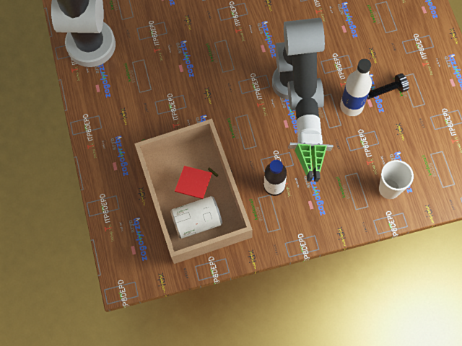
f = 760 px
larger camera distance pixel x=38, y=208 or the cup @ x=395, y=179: Pixel x=38, y=208.
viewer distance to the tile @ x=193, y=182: 1.8 metres.
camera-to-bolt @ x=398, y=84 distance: 1.9 metres.
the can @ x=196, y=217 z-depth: 1.8 metres.
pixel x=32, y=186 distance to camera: 2.6 metres.
